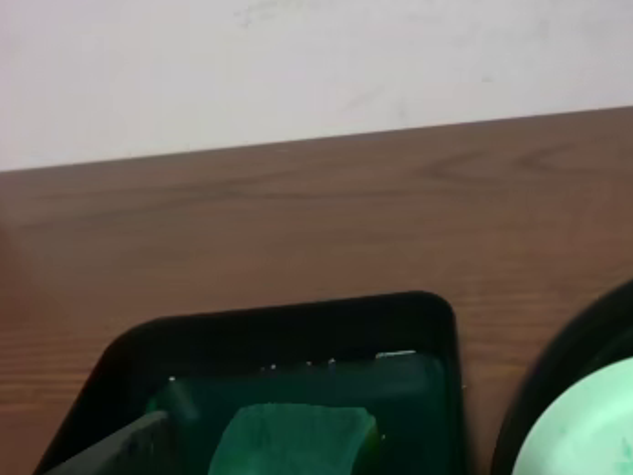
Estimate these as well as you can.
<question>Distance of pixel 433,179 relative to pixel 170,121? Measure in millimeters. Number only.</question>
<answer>294</answer>
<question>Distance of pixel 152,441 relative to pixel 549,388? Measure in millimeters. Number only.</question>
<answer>234</answer>
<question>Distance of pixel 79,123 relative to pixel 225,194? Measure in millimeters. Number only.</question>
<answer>208</answer>
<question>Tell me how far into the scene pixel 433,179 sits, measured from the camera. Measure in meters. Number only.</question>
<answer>0.506</answer>
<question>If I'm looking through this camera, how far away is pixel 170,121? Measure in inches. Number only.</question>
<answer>25.5</answer>
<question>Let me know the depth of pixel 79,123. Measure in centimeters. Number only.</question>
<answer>67.0</answer>
